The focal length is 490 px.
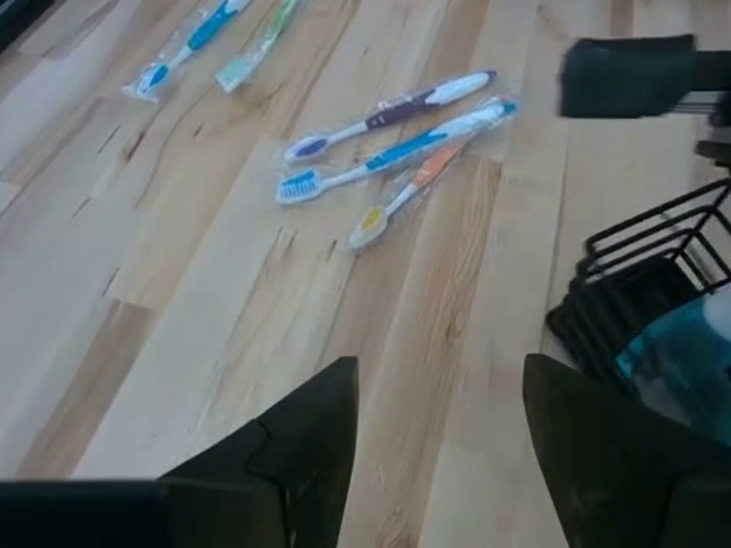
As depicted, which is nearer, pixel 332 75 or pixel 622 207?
pixel 622 207

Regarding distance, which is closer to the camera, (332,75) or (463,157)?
(463,157)

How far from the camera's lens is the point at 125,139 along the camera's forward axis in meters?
0.364

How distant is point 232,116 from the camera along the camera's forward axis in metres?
0.375

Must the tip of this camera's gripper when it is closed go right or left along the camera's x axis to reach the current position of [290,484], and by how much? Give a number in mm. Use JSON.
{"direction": "left", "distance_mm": 27}

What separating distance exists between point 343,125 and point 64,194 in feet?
0.633

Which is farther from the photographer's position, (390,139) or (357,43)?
(357,43)

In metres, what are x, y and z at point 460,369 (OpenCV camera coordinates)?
(0.054, 0.054, 0.276)

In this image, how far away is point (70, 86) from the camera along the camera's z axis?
1.282 feet

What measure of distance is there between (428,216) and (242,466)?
28.0cm

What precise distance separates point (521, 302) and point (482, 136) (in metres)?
0.138

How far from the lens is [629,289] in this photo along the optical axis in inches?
11.04

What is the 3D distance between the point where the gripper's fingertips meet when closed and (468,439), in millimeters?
168

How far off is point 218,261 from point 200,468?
0.264 meters

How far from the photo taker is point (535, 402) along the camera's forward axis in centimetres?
9.6

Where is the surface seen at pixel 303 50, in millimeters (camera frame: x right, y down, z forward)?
(-50, -184, 411)

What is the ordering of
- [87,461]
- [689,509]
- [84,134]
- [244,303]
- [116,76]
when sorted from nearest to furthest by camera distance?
1. [689,509]
2. [87,461]
3. [244,303]
4. [84,134]
5. [116,76]

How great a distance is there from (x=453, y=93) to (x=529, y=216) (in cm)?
11.8

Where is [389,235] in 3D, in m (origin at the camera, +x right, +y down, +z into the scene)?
(0.016, -0.025, 0.321)

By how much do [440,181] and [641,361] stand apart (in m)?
0.177

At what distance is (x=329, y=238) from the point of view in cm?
32.0

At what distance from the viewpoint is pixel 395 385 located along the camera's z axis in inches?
10.72

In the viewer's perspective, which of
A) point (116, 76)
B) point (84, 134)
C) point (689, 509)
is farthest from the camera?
point (116, 76)

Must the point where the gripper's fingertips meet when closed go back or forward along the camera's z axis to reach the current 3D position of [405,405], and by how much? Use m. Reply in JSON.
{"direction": "forward", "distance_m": 0.159}

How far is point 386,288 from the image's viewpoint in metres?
0.302

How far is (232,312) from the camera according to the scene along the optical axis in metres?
0.296

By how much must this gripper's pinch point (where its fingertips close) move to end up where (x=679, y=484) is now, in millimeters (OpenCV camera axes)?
(18, 4, -54)
